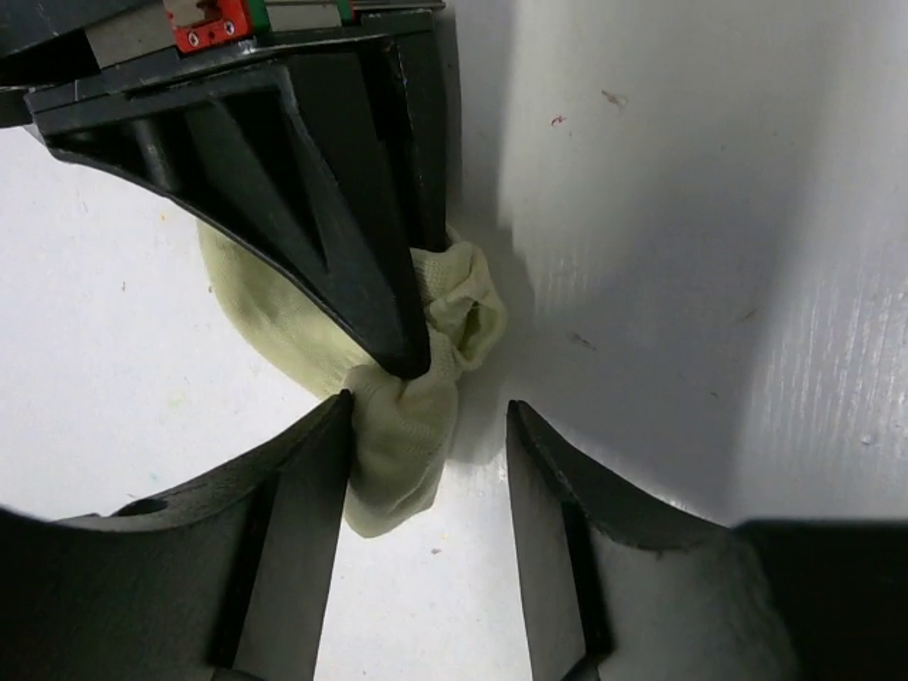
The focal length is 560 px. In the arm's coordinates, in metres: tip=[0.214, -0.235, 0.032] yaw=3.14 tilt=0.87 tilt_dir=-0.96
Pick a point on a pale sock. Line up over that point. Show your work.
Pale sock: at (400, 451)
Going straight down, the gripper lands at: (429, 410)
Offset right in the picture ≈ 0.000 m
Offset up in the picture ≈ -0.008 m
Picture right, in the arm's axes = (cos(yaw), sin(yaw)) = (cos(3.14), sin(3.14)) = (-1.000, 0.002)
Picture up, in the arm's axes = (-sin(yaw), cos(yaw)) = (-0.002, -1.000)
Move = offset right · picture right + offset up · picture up = 0.000 · (-1.000, 0.002) + (-0.008) · (-0.002, -1.000) = (0.000, 0.008) m
Target = tip + move = (0.214, -0.235) + (0.000, 0.008) = (0.214, -0.227) m
Length of the move = √(0.000² + 0.008²) = 0.008 m
Lined up to begin with (within 0.02 m)? 0.008 < 0.02, so yes
